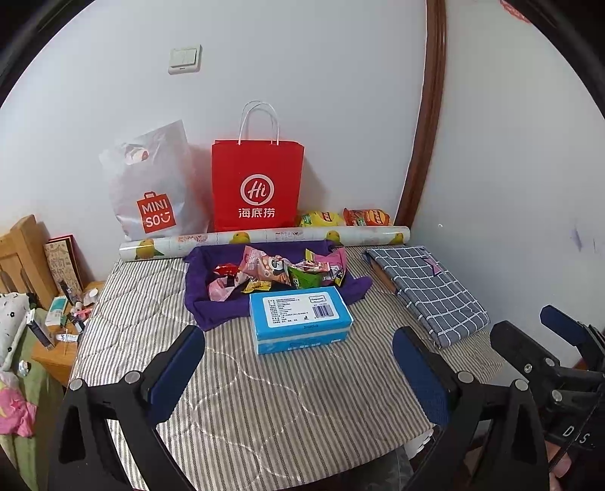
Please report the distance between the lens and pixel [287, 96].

0.526 m

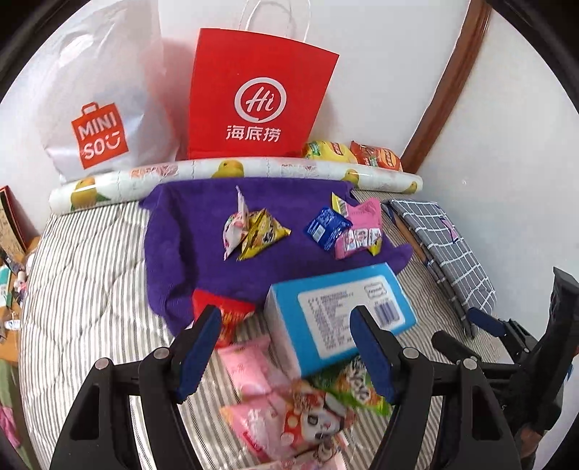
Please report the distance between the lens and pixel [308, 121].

0.357 m

